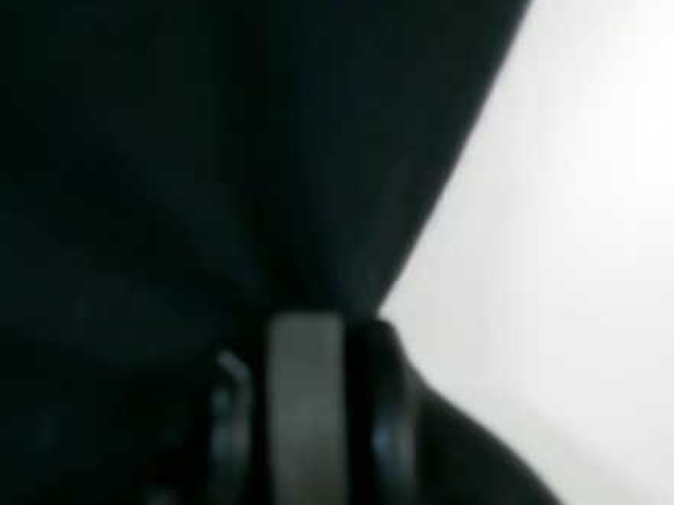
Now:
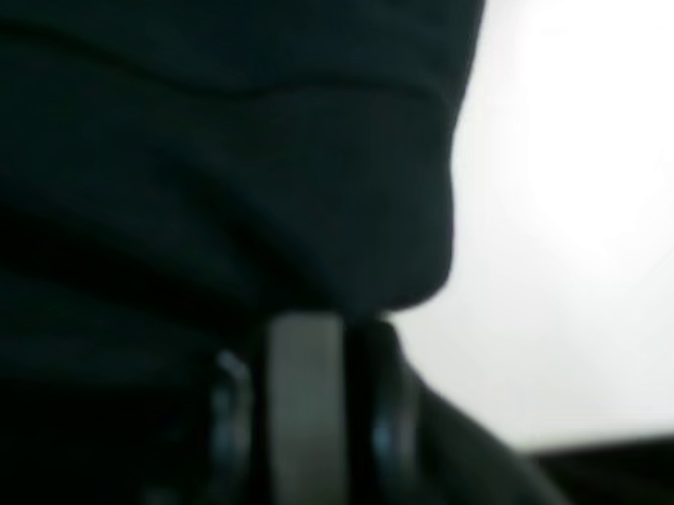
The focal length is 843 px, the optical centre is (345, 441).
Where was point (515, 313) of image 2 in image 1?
out of view
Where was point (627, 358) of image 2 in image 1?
out of view
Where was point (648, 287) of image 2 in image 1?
out of view
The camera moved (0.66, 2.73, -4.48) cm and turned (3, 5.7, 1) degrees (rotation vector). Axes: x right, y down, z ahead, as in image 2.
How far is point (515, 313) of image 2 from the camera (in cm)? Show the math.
In image 1: out of view, so can't triangulate
Depth ~ 18.3 cm
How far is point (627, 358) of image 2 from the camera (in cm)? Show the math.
In image 1: out of view, so can't triangulate
Depth ~ 19.0 cm
